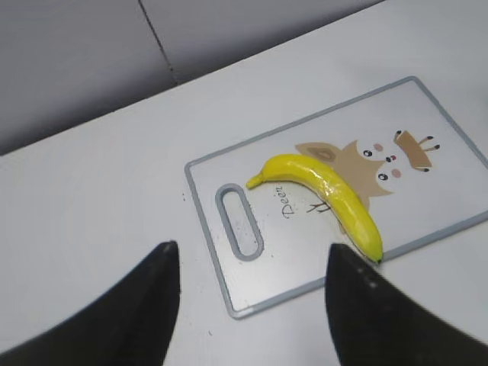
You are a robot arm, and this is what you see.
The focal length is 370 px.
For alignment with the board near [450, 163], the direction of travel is right.
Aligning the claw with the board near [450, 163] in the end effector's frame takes 252 millimeters right and 84 millimeters down.
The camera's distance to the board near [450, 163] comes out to 475 millimeters.
